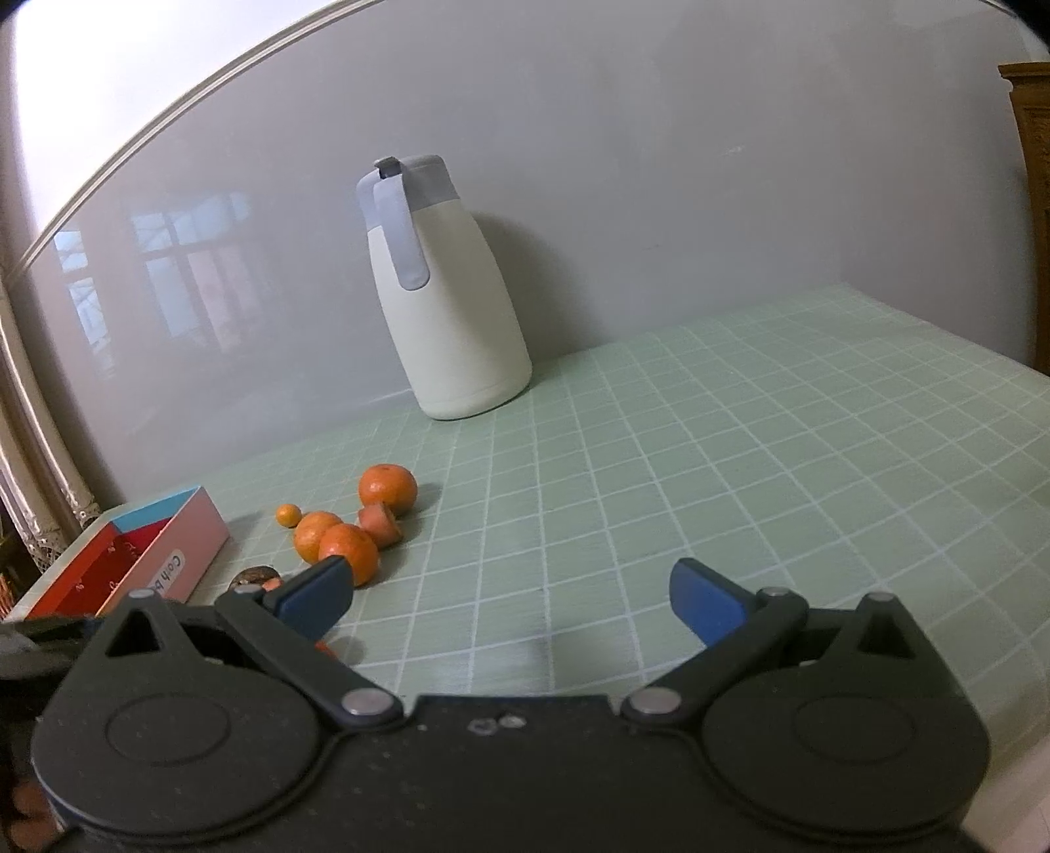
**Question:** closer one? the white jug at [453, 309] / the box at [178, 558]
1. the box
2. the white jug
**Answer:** 1.

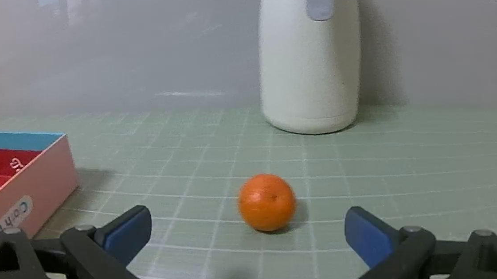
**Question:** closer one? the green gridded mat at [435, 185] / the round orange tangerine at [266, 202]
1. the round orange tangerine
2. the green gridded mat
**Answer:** 1.

